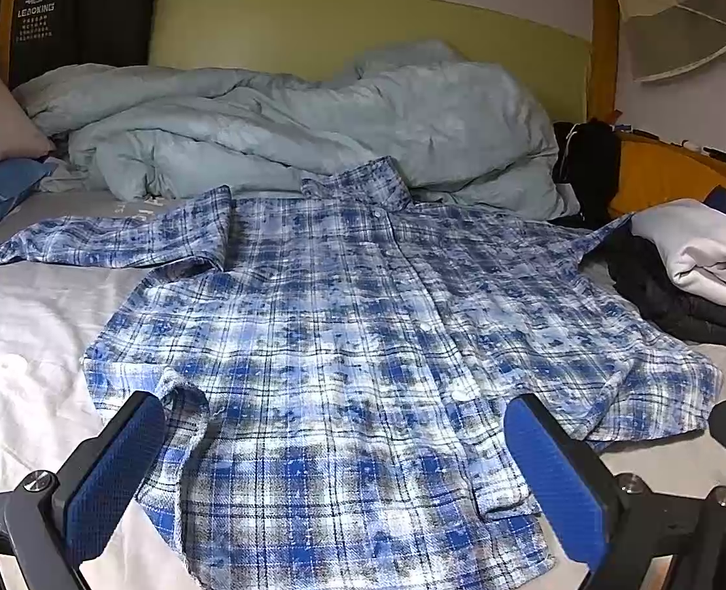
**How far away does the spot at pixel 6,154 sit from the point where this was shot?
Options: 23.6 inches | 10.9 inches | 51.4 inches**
23.6 inches

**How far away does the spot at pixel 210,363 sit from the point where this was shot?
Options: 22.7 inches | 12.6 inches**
12.6 inches

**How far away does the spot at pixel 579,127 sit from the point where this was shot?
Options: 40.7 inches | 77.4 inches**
40.7 inches

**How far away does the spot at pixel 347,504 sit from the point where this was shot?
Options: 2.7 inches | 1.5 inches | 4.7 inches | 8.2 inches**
8.2 inches

